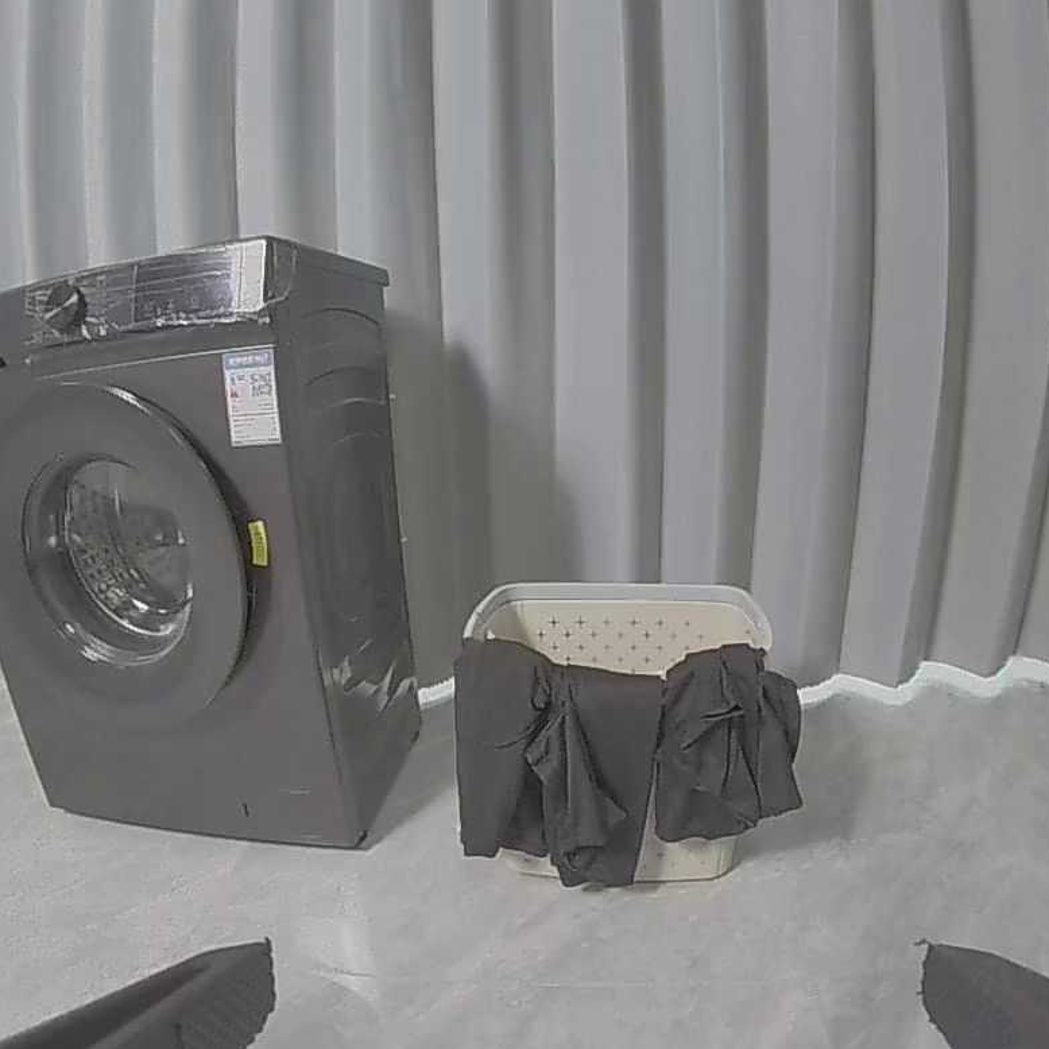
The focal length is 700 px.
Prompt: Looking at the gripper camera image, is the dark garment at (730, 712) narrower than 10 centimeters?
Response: No.

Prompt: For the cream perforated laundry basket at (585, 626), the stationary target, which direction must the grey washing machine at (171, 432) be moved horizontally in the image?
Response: Right.

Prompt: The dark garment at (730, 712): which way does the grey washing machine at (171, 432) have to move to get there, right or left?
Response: Right.

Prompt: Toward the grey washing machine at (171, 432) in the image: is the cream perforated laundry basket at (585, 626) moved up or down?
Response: Up.

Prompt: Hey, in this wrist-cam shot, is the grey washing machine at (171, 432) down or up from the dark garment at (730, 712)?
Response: Up.

